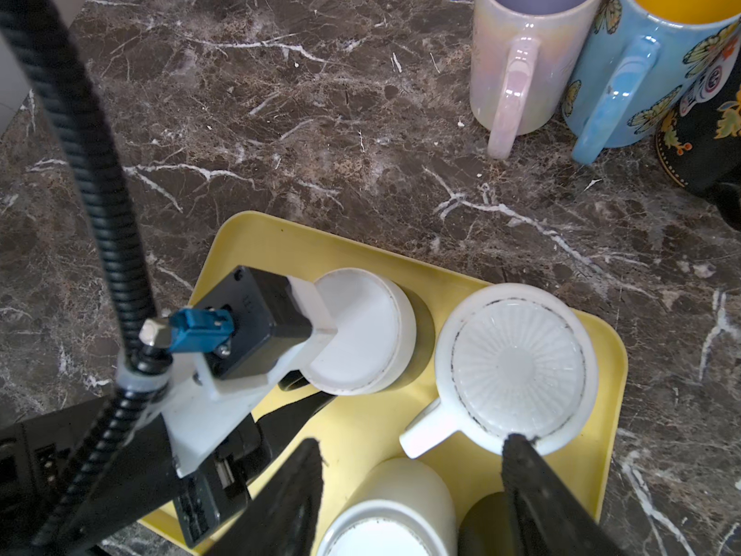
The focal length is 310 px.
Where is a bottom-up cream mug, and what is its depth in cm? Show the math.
Position in the image: (517, 369)
Edges: (435, 371), (597, 367)
Size in pixels = √((597 - 435)² + (371 - 367)²) = 162 px
Actual size ≈ 8.9 cm
Depth = focal length × actual size / size in pixels = 310 × 8.9 / 162 = 17.0 cm
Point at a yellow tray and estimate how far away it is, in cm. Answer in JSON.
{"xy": [359, 425], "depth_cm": 26.5}
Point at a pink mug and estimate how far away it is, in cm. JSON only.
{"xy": [529, 35], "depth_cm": 20.2}
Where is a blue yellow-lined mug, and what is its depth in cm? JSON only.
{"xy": [652, 45], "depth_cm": 19.0}
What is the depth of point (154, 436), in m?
0.139
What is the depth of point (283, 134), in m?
0.342
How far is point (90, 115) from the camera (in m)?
0.064
